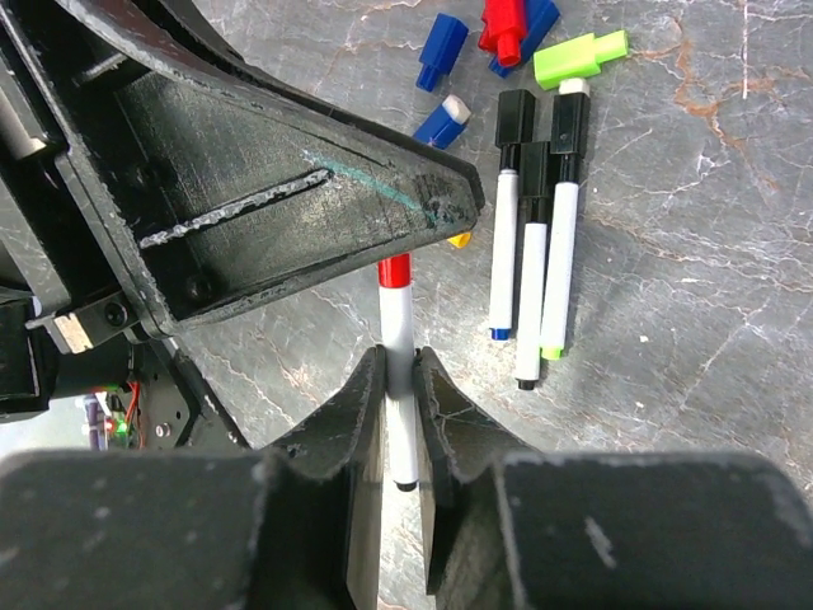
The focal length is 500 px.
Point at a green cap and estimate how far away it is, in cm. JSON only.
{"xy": [577, 57], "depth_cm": 19.3}
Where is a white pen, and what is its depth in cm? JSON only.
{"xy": [572, 104], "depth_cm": 19.3}
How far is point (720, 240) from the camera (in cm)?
17.7
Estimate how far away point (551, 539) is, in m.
0.032
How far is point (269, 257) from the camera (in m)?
0.126
